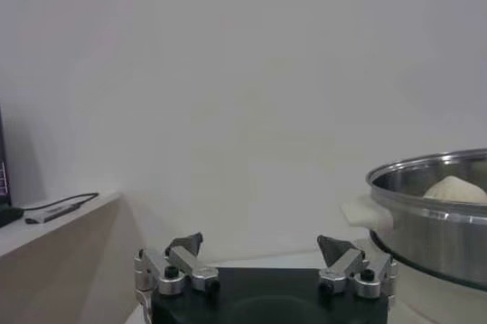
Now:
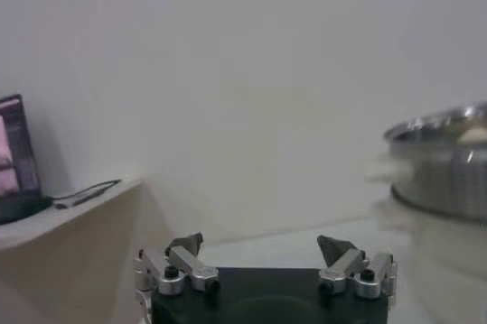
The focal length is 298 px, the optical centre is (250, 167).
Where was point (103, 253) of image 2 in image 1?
[72, 266]
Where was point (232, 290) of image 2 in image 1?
on the gripper
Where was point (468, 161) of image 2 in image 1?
[444, 218]
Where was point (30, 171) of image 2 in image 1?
[0, 176]
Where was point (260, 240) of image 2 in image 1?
[237, 263]
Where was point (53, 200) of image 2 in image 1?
[23, 211]
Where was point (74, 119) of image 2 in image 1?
[54, 126]
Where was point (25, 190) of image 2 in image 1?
out of view
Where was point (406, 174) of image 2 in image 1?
[385, 222]
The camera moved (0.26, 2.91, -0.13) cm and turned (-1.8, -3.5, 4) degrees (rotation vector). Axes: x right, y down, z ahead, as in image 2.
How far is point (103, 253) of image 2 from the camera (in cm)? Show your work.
In image 1: (72, 266)
Lens distortion: small
Without the rotation = (72, 266) rotated by (1.8, 3.5, -4) degrees = (104, 264)
Disparity in y = 264 - 253 = 11 px
Pixels from centre = 264 - 167 = 97 px
Depth = (focal length · move down - pixels from centre · move ahead) / disparity = (298 · 2.91 - 97 · (-0.13)) / 11 = (867.18 - (-12.61)) / 11 = 879.79 / 11 = 80.0 cm
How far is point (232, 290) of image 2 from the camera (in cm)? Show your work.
In image 1: it moves with the camera, so can't triangulate
Depth ≈ 15.0 cm
